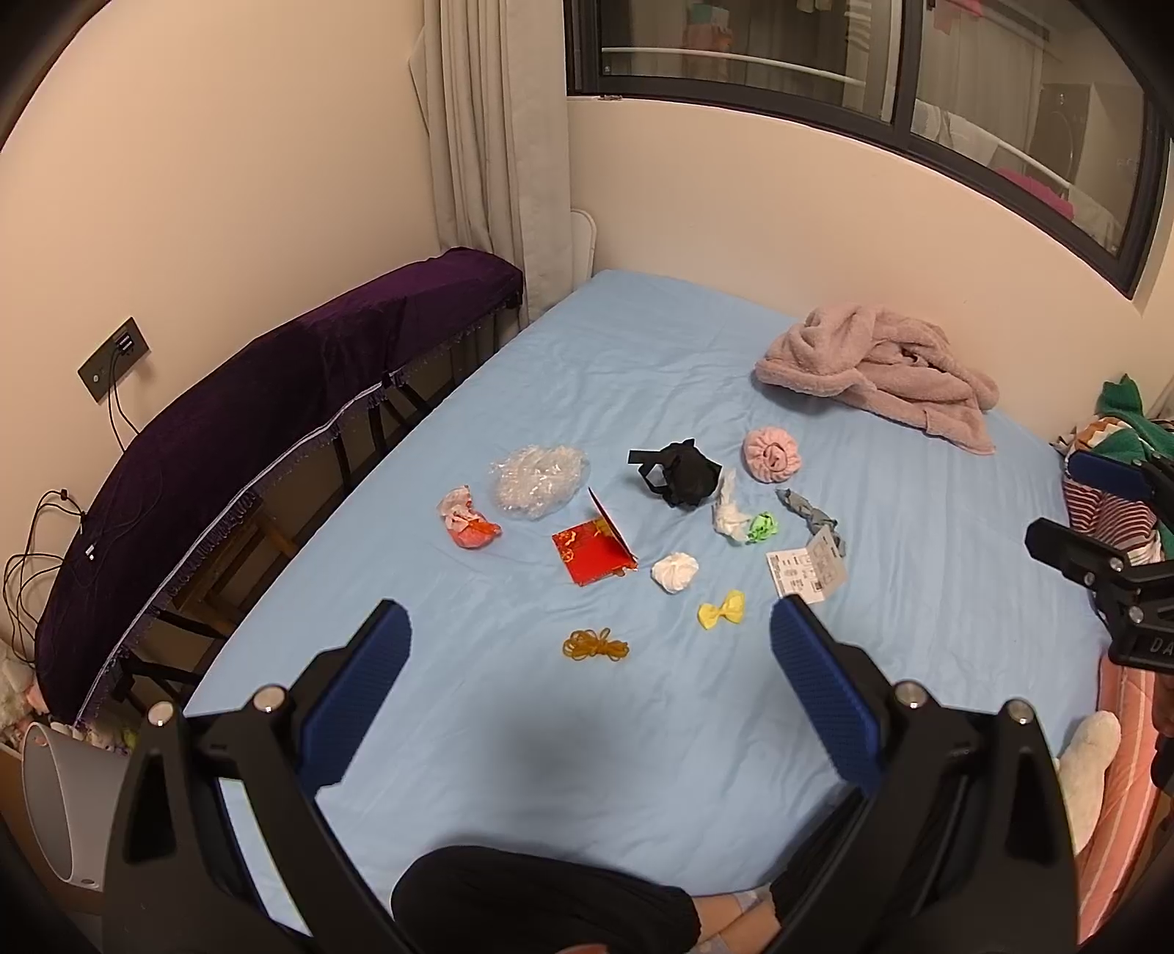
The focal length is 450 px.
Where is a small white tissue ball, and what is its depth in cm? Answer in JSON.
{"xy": [676, 571], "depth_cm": 56.2}
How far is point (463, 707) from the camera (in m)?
0.474
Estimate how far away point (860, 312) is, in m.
0.724
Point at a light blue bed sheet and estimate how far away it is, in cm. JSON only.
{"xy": [514, 353], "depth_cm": 90.2}
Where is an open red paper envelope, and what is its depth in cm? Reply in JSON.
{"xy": [595, 552], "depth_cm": 60.0}
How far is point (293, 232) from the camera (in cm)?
75.9
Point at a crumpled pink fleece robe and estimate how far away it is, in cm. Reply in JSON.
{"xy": [885, 371], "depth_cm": 74.3}
